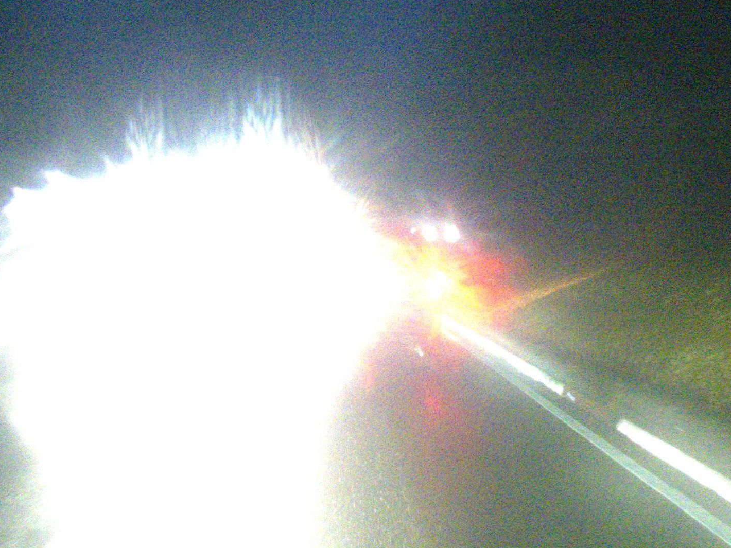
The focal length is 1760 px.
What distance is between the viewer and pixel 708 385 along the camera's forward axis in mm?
17901

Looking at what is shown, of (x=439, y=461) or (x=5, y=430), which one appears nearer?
(x=439, y=461)

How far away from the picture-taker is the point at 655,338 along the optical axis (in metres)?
22.8

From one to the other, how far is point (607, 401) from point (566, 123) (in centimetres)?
3951

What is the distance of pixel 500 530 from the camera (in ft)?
31.0

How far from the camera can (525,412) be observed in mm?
16400

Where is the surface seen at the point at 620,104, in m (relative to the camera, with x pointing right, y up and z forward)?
(6.59, 4.35, 45.42)

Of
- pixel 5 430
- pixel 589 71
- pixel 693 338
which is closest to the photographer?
pixel 5 430

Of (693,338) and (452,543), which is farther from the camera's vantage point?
(693,338)

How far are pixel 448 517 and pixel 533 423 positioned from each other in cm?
592

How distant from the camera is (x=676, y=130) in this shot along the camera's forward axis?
3765 cm

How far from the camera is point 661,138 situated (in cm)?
4444

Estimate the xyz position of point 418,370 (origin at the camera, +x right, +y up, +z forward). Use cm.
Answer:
(67, -121, 2229)

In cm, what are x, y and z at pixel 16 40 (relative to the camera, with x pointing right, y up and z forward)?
(-1546, 1025, 7847)

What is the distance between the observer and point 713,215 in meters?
33.6

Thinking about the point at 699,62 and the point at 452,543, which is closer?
the point at 452,543

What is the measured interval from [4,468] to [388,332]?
1103cm

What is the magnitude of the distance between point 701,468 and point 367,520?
8.99ft

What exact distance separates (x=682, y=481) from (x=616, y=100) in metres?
34.3

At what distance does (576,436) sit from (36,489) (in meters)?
5.32

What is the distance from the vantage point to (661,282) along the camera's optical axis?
27903 mm

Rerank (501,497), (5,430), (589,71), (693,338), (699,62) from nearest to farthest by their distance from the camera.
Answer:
1. (501,497)
2. (5,430)
3. (693,338)
4. (699,62)
5. (589,71)

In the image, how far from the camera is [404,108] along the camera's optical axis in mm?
76617
